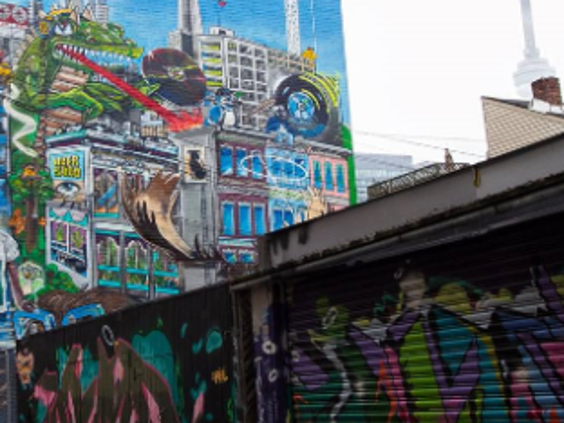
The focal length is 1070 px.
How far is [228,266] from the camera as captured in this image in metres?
22.0

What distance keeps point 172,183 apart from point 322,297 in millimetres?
13749

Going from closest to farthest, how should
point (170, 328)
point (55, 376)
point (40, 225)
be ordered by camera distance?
point (170, 328) < point (55, 376) < point (40, 225)

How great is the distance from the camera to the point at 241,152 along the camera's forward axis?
75.0 feet

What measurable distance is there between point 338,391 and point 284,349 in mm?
837

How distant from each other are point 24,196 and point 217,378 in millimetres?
11476

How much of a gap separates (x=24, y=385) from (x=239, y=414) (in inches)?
231

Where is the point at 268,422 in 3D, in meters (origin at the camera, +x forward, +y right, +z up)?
(8.91, -0.12, -1.73)

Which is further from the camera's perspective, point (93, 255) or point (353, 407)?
point (93, 255)

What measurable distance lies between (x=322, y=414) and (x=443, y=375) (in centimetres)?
153

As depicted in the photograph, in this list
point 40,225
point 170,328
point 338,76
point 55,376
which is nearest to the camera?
point 170,328

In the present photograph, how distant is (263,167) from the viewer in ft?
75.8

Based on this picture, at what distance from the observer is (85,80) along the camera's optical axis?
69.7 feet

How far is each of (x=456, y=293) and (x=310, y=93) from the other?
17.5m

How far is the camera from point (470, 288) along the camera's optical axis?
22.6ft

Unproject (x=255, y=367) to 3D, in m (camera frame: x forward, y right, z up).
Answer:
(9.12, -0.23, -1.32)

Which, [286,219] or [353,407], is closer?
[353,407]

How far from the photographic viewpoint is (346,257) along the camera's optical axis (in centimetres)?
801

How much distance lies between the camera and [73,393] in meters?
12.6

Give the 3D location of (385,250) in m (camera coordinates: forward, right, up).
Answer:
(7.60, 0.72, -0.27)

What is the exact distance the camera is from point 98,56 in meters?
21.6

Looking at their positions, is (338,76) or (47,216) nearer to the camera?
(47,216)
